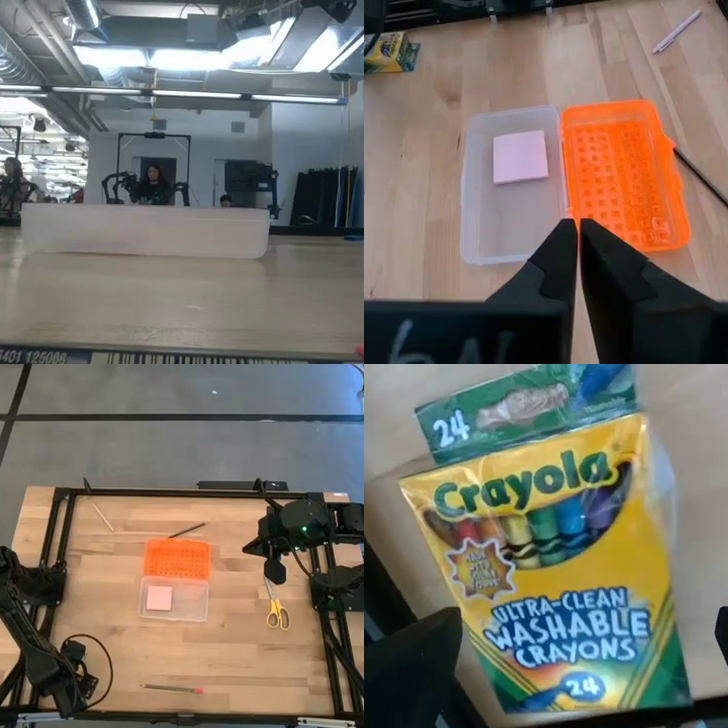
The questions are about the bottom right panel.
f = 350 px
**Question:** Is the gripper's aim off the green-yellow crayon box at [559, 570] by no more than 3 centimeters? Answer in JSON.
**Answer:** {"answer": true}

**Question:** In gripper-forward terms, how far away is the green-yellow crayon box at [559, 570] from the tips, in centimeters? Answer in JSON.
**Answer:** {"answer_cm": 0.6}

